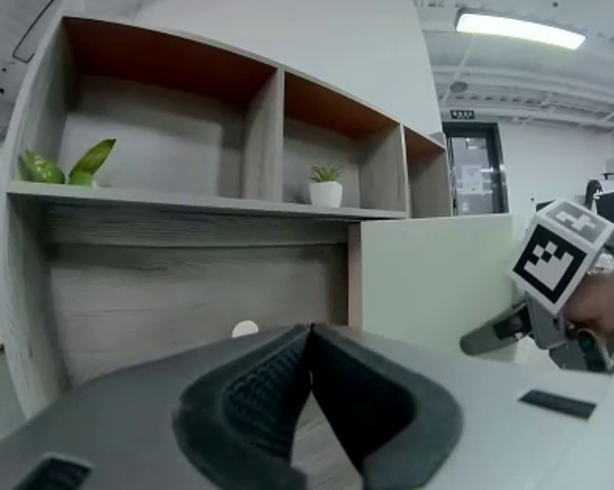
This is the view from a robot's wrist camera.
Along the viewing direction, how far away is the surface at (258,3)?
Options: 181mm | 866mm | 396mm

866mm

Along the viewing direction, how far away is the surface at (449,14)?
Options: 2009mm | 1237mm | 469mm | 761mm

1237mm

Along the viewing direction, how far away is the surface at (110,241)?
Options: 58mm | 127mm | 26mm | 280mm

280mm

Along the viewing direction, how far away is the surface at (410,64)?
Options: 411mm | 728mm | 1292mm | 231mm

728mm

Along the viewing direction, how far away is the surface at (430,161)?
Options: 317mm | 657mm | 2816mm | 1360mm

657mm

